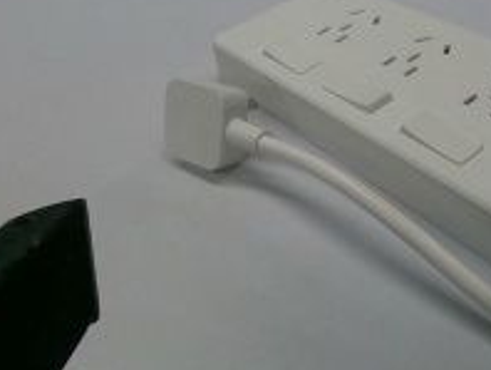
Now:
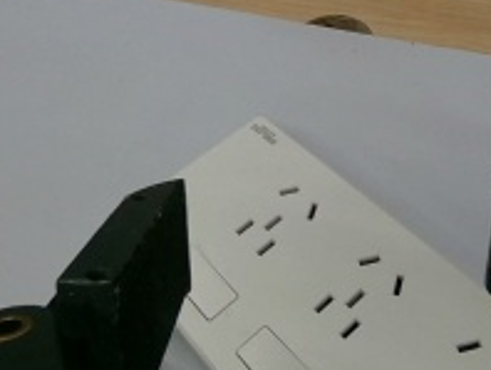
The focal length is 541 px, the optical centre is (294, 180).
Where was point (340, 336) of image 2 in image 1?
[404, 75]
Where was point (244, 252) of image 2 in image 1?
[324, 41]
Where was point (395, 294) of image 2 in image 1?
[445, 53]
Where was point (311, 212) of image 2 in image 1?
[375, 21]
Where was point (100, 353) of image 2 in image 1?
on the gripper
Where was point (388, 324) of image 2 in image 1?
[440, 67]
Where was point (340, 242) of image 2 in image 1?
[399, 33]
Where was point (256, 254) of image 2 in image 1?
[334, 42]
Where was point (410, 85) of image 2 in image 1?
out of view
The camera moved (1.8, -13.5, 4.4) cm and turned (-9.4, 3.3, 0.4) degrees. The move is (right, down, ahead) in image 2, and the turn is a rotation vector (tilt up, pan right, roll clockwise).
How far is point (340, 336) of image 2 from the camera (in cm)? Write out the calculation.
Match in image 1: (404, 75)
Lens distortion: small
With the camera's turn undone = (404, 75) rotated by (9.4, -3.3, -0.4) degrees = (375, -20)
Parallax in y = -20 - 336 = -356 px
Pixels from centre = -20 - 180 = -200 px
Depth = (focal length × move down - pixels from centre × move ahead) / parallax = (541 × (-13.5) - (-200) × 4.4) / (-356) = (-7303.5 - (-880)) / (-356) = -6423.5 / (-356) = 18.0 cm
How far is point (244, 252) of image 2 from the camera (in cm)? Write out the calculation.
Match in image 1: (324, 41)
Lens distortion: small
With the camera's turn undone = (324, 41) rotated by (9.4, -3.3, -0.4) degrees = (292, -59)
Parallax in y = -59 - 252 = -311 px
Pixels from centre = -59 - 180 = -239 px
Depth = (focal length × move down - pixels from centre × move ahead) / parallax = (541 × (-13.5) - (-239) × 4.4) / (-311) = (-7303.5 - (-1051.6)) / (-311) = -6251.9 / (-311) = 20.1 cm
